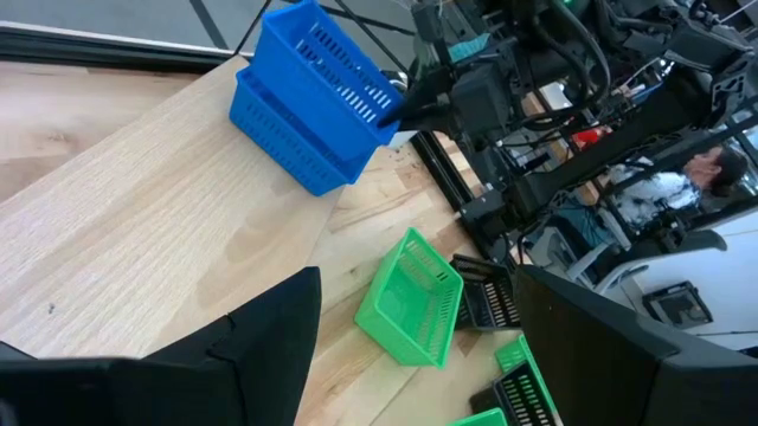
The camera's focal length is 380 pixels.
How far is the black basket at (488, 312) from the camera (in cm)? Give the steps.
Physical size ≈ 11.0 cm
Opposite edges: (482, 262), (489, 330)
Apparent size = sqrt((489 - 482)^2 + (330 - 262)^2) = 68 px
Distance = focal length * physical size / apparent size = 380 * 11.0 / 68 = 61.5 cm
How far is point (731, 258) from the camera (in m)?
3.581
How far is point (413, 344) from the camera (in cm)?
43.0
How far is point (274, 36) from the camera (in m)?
0.342
